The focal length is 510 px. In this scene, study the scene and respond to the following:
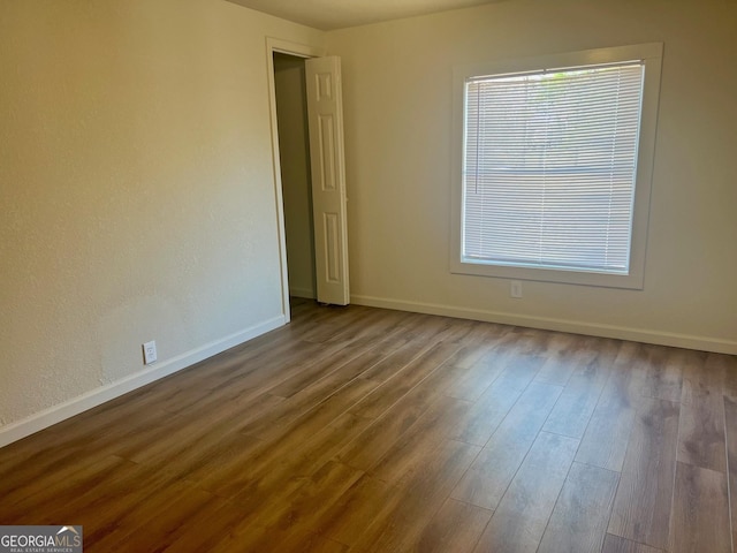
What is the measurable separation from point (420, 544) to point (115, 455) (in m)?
1.52

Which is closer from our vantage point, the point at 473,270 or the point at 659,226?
the point at 659,226

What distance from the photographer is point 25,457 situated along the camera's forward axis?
2.40 meters

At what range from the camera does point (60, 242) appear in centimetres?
267

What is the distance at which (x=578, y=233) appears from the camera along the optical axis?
380 centimetres

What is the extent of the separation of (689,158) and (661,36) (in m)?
0.80

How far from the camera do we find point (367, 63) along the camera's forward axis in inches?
172

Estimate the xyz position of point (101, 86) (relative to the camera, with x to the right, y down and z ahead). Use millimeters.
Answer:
(-1456, -1035, 2791)

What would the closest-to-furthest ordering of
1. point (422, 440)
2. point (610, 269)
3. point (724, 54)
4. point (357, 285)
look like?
point (422, 440)
point (724, 54)
point (610, 269)
point (357, 285)

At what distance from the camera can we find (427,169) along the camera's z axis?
429cm

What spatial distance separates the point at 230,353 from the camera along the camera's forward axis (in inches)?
146

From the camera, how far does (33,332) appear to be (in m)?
2.60

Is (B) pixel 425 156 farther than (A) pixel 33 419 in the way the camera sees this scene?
Yes

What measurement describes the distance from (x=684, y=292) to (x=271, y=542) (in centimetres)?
314

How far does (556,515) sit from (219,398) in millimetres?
1929

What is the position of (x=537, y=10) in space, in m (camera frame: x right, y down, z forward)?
(1.20, -1.88, 3.63)

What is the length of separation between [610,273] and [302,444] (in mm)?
2560

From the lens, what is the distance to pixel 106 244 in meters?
2.90

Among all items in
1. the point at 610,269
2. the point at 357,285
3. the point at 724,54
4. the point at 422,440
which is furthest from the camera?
the point at 357,285

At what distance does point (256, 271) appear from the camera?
402 centimetres

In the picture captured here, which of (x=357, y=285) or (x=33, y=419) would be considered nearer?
(x=33, y=419)

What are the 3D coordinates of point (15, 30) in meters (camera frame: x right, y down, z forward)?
(-1.64, -1.15, 2.38)

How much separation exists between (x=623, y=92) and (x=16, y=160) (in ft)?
11.9
